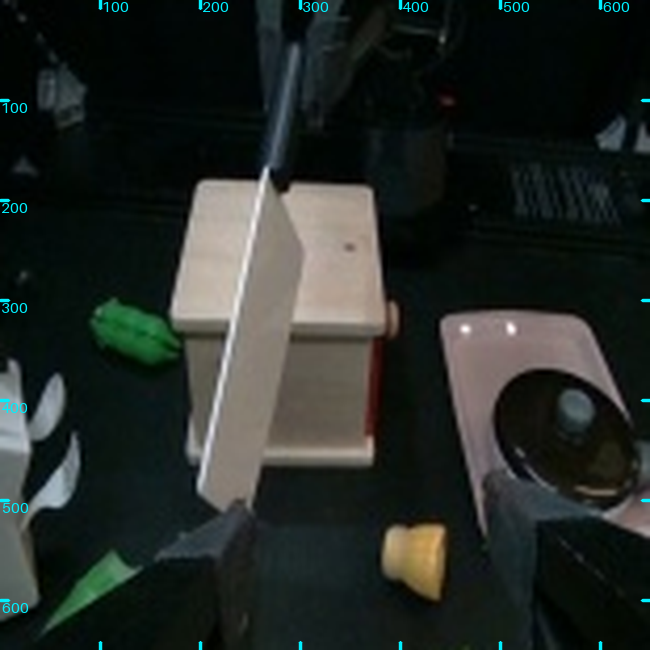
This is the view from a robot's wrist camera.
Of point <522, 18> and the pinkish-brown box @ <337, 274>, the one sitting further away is point <522, 18>.
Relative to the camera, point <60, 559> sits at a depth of 376 millimeters.
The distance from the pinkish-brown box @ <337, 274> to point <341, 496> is 103 millimeters.
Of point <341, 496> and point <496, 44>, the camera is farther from point <496, 44>.
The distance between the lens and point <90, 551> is 379 millimeters.
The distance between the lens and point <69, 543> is 382 millimeters.
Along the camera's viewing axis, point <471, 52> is 655 millimeters out.
